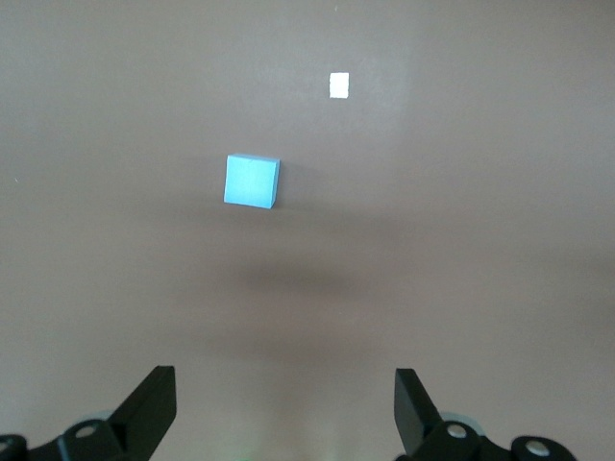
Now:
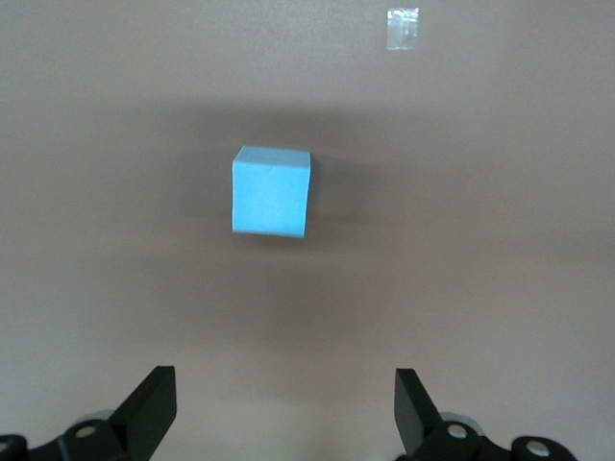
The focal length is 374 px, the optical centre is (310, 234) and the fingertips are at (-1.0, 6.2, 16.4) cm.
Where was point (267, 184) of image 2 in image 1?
[248, 171]
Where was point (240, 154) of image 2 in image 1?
[233, 154]
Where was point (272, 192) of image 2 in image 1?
[251, 177]
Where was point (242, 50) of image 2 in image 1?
[240, 93]
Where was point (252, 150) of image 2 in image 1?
[241, 154]
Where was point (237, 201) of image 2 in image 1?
[228, 181]
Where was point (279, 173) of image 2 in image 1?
[256, 165]
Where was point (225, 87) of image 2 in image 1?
[226, 115]
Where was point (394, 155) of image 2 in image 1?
[337, 164]
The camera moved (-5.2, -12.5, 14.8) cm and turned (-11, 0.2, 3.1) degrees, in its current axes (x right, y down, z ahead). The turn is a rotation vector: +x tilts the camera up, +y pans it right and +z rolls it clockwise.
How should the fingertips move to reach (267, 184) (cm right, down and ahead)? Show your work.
Match in image 1: (248, 171)
Lens distortion: small
Without the rotation = (248, 171) rotated by (11, -0.2, -3.1) degrees = (238, 97)
Disparity in y = 97 - 184 = -87 px
Pixels from centre = 97 - 234 = -137 px
Depth = (focal length * move down - pixels from centre * move ahead) / disparity = (374 * (-12.5) - (-137) * 14.8) / (-87) = (-4675 - (-2027.6)) / (-87) = -2647.4 / (-87) = 30.4 cm
Right of the camera = (x - centre x) * depth / focal length = (267 - 310) * 30.4 / 374 = -3.5 cm
Down from the camera = (y - centre y) * depth / focal length = (184 - 234) * 30.4 / 374 = -4.1 cm
From the fingertips = (right, down, depth) - fingertips = (-3.5, -4.1, 30.4) - (-1.0, 6.2, 16.4) = (-2.5, -10.3, 14.0) cm
Is that point where the fingertips would close? no
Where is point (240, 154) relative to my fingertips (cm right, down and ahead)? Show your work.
Match in image 1: (233, 154)
Lens distortion: small
Without the rotation = (233, 154) rotated by (11, -0.2, -3.1) degrees = (220, 79)
Disparity in y = 79 - 154 = -75 px
Pixels from centre = 79 - 234 = -155 px
Depth = (focal length * move down - pixels from centre * move ahead) / disparity = (374 * (-12.5) - (-155) * 14.8) / (-75) = (-4675 - (-2294)) / (-75) = -2381 / (-75) = 31.7 cm
Right of the camera = (x - centre x) * depth / focal length = (240 - 310) * 31.7 / 374 = -5.9 cm
Down from the camera = (y - centre y) * depth / focal length = (154 - 234) * 31.7 / 374 = -6.8 cm
From the fingertips = (right, down, depth) - fingertips = (-5.9, -6.8, 31.7) - (-1.0, 6.2, 16.4) = (-4.9, -13.0, 15.3) cm
Is that point where the fingertips would close? no
